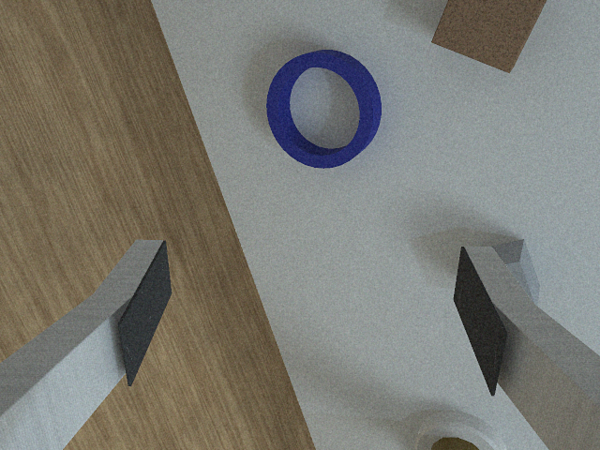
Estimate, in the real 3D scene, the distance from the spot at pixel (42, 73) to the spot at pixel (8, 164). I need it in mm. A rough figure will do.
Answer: 136
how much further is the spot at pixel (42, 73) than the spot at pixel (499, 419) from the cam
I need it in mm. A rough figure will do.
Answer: 159
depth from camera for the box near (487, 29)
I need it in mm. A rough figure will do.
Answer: 386
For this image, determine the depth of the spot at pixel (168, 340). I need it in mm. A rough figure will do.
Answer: 823
